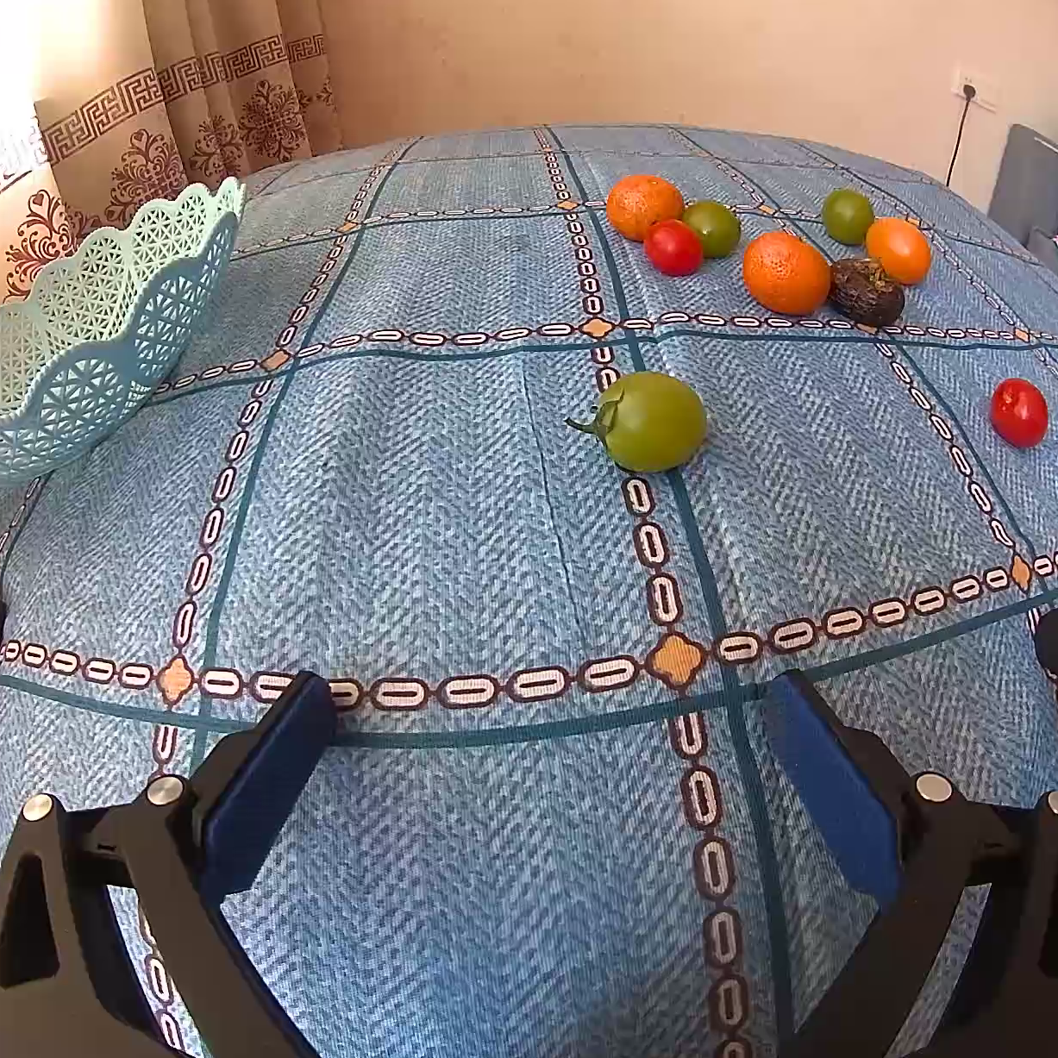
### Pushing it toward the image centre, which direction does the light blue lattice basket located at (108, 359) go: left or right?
right

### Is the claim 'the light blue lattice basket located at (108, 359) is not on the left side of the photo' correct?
no

